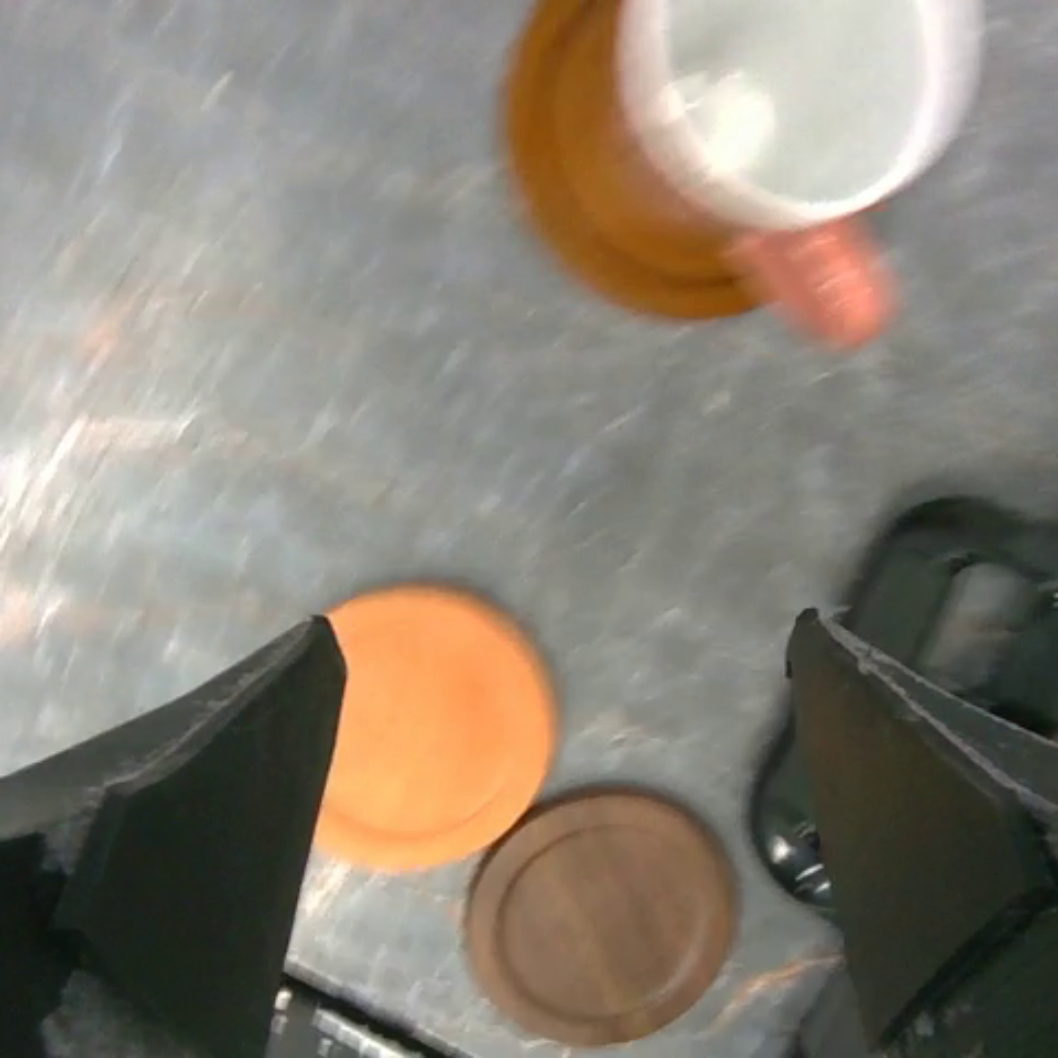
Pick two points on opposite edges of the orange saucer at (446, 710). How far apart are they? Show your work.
Actual size ≈ 8.8 cm
Opposite edges: (430, 865), (447, 590)
Size in pixels = sqrt((447 - 430)^2 + (865 - 590)^2) = 276 px
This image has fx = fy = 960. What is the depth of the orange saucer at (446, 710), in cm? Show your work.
Distance from the camera = focal length * actual size / size in pixels = 960 * 8.8 / 276 = 30.6 cm
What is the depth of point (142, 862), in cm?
7.9
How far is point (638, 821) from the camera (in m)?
0.309
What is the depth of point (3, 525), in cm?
27.4
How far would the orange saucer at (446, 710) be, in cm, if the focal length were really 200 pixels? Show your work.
Distance from the camera = focal length * actual size / size in pixels = 200 * 8.8 / 276 = 6.4 cm
